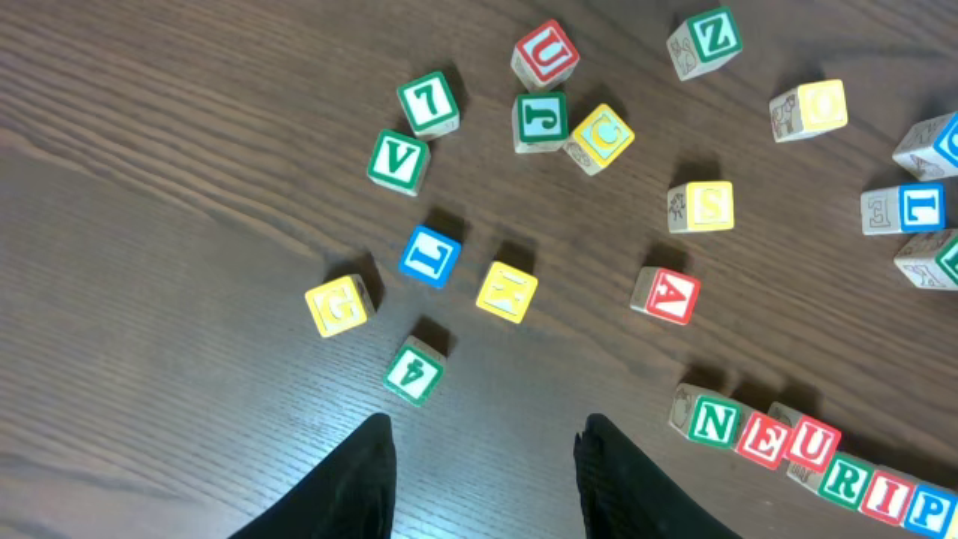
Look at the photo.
If the red-faced cube at <767, 434> started tipping sideways toward the yellow cube at <511, 285>, which side of the red-faced cube at <767, 434>, left or right as the camera sees it, would need a brace?
A: left
B: right
A
If a reach ended at the yellow cube at <511, 285> instead of the red-faced cube at <767, 434>, which way must the arm go to fix it, right or left?
A: right
B: left
A
